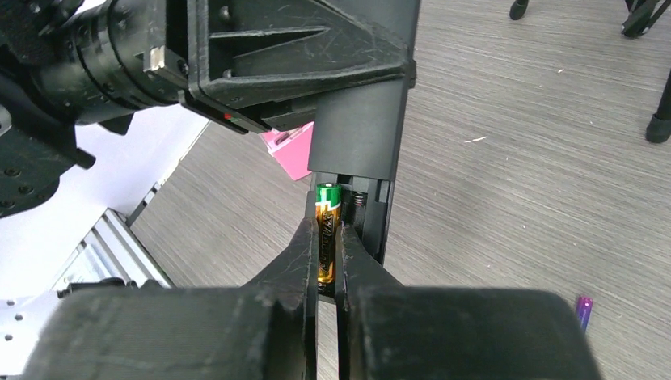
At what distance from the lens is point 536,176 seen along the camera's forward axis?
1.181 feet

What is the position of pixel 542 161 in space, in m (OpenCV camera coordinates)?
(0.218, -0.030, 0.364)

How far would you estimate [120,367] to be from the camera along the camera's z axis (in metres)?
0.030

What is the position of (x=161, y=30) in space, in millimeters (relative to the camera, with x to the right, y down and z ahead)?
(-71, -65, 141)

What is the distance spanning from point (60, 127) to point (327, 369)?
0.320 meters

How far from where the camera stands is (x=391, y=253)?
391 millimetres

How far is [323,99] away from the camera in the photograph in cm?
14.9

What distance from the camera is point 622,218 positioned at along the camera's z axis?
12.37 inches

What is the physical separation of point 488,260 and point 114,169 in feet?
2.051

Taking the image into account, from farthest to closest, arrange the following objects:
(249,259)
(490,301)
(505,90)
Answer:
(249,259)
(505,90)
(490,301)

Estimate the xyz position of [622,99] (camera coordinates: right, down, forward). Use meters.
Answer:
(0.297, -0.094, 0.357)

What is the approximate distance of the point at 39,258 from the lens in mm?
594

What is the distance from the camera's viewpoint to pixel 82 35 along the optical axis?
0.564 feet

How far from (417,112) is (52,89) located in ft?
1.232

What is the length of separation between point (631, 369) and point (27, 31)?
1.474 ft

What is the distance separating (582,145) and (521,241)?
119 millimetres

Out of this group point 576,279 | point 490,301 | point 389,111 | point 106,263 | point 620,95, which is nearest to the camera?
point 490,301

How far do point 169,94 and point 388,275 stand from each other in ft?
0.525

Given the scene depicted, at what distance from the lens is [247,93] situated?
0.476 feet

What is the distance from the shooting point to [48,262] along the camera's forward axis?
0.607 meters

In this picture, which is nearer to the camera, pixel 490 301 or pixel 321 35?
pixel 490 301

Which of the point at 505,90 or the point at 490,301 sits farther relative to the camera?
the point at 505,90

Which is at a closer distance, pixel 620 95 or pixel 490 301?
pixel 490 301
